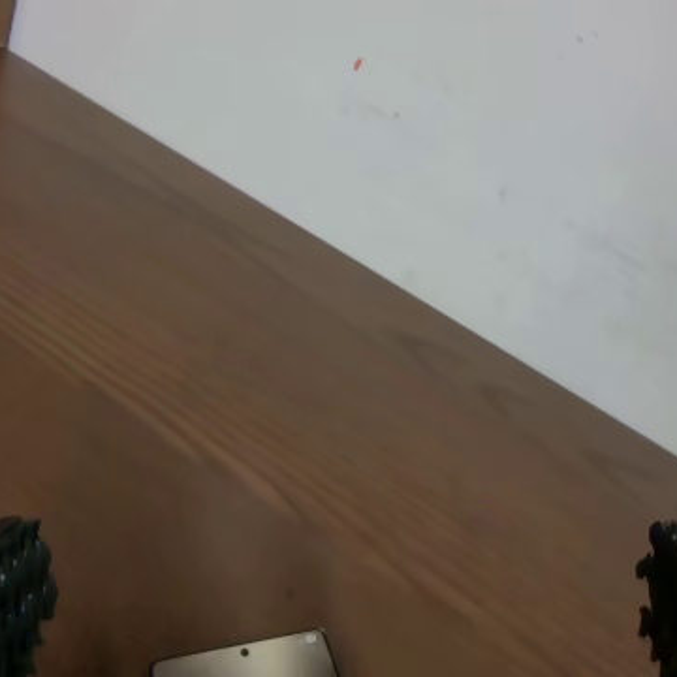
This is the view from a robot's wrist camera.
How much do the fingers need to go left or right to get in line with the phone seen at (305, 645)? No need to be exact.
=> Should be 2cm left.
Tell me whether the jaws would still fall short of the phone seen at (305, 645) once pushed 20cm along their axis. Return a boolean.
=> False
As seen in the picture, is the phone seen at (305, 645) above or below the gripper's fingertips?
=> The phone seen at (305, 645) appears below the gripper's fingertips in the picture.
